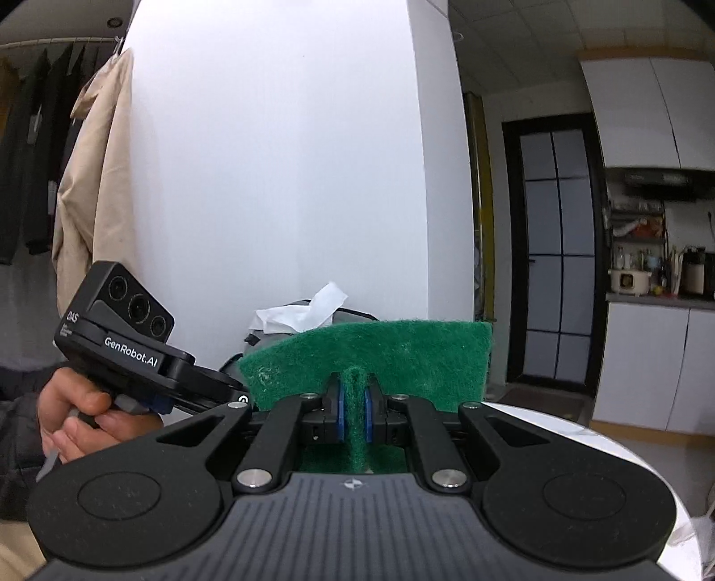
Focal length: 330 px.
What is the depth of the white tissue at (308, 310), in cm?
78.2
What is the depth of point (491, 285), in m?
2.18
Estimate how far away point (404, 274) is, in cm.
72.7
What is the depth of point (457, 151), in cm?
76.8
